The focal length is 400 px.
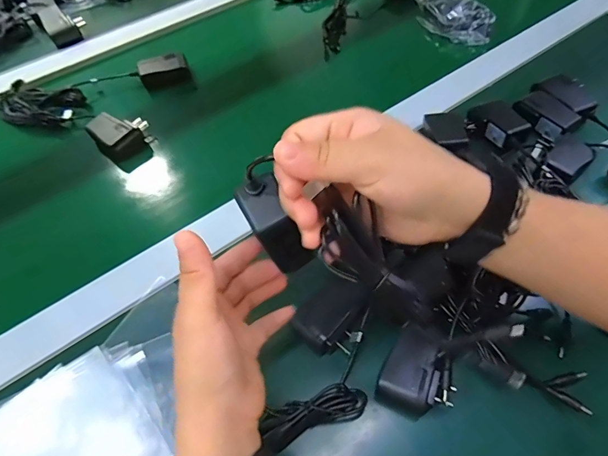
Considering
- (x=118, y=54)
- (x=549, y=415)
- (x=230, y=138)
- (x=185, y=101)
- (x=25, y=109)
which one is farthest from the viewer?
(x=230, y=138)

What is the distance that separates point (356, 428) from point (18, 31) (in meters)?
0.821

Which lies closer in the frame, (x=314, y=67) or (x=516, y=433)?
(x=516, y=433)

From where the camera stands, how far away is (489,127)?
46.7 cm

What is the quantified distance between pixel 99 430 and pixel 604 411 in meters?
0.410

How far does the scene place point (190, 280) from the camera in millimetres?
222

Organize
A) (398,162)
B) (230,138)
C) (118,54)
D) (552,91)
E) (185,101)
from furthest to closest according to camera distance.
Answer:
(230,138) > (185,101) > (118,54) > (552,91) > (398,162)

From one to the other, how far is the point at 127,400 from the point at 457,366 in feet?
0.970

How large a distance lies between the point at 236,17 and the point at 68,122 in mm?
361

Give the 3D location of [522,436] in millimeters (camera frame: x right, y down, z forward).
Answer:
(186, 177, 331)

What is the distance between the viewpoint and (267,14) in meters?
0.751

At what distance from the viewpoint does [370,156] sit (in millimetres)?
191

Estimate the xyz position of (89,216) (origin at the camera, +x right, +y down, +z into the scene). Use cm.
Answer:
(-58.8, -3.3, 112.1)

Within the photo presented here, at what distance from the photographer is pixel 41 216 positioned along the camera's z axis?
1059 mm

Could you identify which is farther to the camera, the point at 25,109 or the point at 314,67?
the point at 314,67

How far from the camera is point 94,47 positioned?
703 mm

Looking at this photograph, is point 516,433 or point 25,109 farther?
point 25,109

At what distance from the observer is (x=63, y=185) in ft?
3.521

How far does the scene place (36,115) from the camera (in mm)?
574

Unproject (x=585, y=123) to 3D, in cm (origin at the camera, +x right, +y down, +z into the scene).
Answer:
(36.5, -13.6, 49.2)

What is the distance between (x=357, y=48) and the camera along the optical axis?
32.07 inches

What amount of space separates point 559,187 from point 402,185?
28.9 cm

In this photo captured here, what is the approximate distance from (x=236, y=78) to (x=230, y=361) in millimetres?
718
